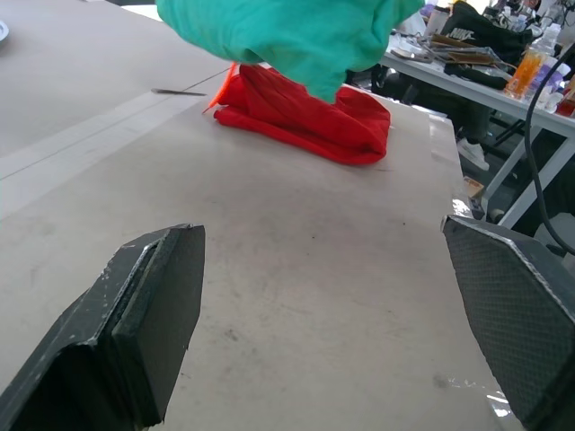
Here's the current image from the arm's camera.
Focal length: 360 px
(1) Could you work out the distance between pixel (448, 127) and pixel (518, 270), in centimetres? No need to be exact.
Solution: 62cm
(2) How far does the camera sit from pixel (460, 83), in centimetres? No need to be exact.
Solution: 105cm
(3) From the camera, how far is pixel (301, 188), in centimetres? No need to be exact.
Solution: 35cm
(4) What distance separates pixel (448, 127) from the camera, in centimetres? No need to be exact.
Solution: 62cm
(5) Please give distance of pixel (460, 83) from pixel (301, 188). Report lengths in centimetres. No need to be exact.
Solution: 92cm
